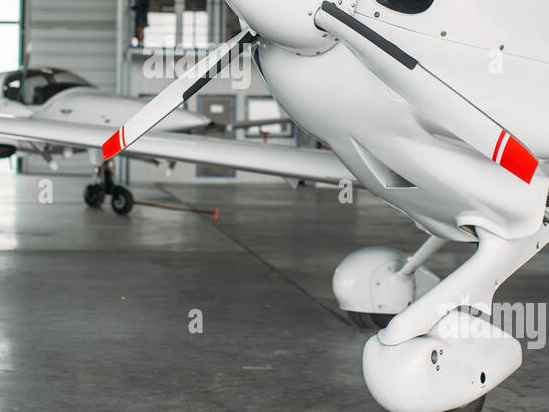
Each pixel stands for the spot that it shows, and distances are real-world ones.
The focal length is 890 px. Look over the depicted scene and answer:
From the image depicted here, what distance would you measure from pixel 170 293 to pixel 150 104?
3.07 m

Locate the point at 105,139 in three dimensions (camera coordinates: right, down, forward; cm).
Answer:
(-86, -34, 443)

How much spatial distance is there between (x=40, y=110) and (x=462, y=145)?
31.7ft

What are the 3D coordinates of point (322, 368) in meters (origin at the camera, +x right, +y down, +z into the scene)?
(0.21, 0.71, 4.09)

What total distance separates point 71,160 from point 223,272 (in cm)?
1722

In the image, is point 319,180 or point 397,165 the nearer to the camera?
point 397,165

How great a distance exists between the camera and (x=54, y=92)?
39.8 ft

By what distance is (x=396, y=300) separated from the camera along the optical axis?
15.0 ft

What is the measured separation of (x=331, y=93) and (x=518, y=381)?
1700mm

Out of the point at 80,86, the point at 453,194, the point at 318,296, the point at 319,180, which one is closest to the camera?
the point at 453,194

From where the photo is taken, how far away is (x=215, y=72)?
3.22 m

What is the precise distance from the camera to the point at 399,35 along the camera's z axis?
283cm

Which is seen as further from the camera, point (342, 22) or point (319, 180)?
point (319, 180)

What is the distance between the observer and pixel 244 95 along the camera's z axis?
68.9 feet

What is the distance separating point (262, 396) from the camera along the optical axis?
3.60 m

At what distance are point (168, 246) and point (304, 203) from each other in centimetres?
739

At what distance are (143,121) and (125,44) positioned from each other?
1800cm

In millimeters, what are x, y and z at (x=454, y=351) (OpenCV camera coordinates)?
(597, 480, 3110)

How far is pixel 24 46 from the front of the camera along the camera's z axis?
23471 mm

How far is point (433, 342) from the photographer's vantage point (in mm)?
3113

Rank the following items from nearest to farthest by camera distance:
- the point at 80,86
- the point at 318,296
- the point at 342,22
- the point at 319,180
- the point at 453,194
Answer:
the point at 342,22 → the point at 453,194 → the point at 319,180 → the point at 318,296 → the point at 80,86

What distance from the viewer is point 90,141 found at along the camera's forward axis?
4477mm

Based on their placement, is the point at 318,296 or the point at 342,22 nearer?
the point at 342,22
